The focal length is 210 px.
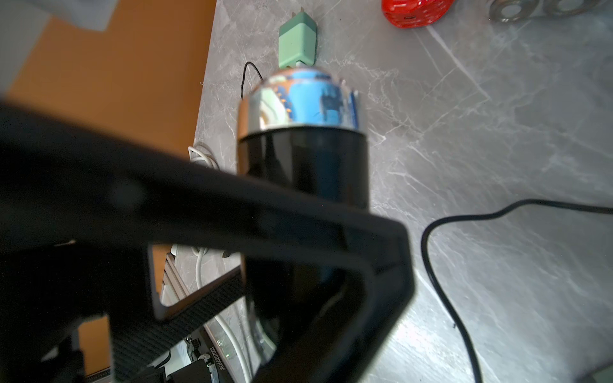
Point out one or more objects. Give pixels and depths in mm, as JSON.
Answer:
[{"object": "table", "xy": [435, 250], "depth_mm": 155}, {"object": "green adapter", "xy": [297, 43], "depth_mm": 232}]

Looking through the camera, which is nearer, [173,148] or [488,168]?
[488,168]

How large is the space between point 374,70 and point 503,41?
0.087 metres

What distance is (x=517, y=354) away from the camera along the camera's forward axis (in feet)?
0.410

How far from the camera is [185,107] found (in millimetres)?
470

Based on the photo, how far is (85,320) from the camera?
2.47 inches

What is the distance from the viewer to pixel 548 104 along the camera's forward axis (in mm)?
123

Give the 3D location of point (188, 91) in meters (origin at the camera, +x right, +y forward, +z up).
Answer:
(-0.241, 0.467, 0.193)

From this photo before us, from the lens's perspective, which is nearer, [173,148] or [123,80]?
[123,80]

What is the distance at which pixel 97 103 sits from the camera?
0.385 meters

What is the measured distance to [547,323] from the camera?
0.387 ft

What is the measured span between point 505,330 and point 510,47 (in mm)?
163

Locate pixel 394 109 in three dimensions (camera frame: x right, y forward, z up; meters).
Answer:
(0.080, 0.182, 0.061)

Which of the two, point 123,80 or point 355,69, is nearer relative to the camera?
point 355,69

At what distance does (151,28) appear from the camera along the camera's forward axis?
0.408 metres

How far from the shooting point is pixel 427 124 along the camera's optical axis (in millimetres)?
164

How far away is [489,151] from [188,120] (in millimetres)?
518

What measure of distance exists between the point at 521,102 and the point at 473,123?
0.078ft
